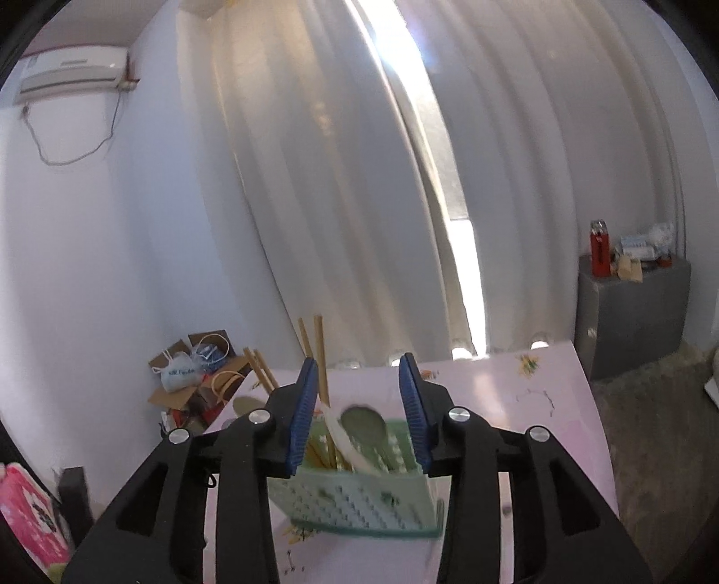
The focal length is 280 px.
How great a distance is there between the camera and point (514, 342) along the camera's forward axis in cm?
106.1

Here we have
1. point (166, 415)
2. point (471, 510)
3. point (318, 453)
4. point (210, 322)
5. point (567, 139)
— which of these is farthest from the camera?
point (210, 322)

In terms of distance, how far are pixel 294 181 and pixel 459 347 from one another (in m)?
1.064

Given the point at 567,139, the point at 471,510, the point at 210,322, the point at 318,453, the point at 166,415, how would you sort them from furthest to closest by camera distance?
1. the point at 210,322
2. the point at 166,415
3. the point at 567,139
4. the point at 318,453
5. the point at 471,510

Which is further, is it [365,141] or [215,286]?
[215,286]

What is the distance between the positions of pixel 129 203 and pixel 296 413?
1.703 meters

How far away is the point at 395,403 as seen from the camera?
17.36 inches

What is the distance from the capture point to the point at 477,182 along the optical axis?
89.1 centimetres

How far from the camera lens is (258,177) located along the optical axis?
118.1cm

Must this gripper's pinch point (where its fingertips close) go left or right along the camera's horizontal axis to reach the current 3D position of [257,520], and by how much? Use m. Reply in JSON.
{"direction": "left", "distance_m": 0.022}

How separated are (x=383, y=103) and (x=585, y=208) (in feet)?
2.847

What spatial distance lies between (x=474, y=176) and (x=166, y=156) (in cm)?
138.4

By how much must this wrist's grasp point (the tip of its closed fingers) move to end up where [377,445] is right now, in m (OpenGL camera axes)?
(0.016, -0.090, -0.081)

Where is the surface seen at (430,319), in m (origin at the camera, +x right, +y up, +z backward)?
(0.311, -0.093, -1.132)

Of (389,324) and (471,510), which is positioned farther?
(389,324)

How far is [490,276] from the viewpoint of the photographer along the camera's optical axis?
100.7cm

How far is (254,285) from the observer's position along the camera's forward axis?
1233mm

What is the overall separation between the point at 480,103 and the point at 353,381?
3.325ft

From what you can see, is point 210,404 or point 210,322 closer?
point 210,404

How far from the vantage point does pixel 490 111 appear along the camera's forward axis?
0.754 metres

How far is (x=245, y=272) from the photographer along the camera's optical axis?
1.193 m

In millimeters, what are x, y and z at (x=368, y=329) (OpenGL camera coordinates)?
(58, -158, -1321)

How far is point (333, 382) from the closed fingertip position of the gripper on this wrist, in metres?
0.454

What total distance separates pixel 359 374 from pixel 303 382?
0.476 metres

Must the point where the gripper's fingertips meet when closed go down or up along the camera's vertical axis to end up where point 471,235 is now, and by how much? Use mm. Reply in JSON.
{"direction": "up", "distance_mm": 277}

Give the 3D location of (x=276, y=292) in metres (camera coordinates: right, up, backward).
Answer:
(-0.406, 0.024, -1.368)

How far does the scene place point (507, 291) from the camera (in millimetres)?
1001
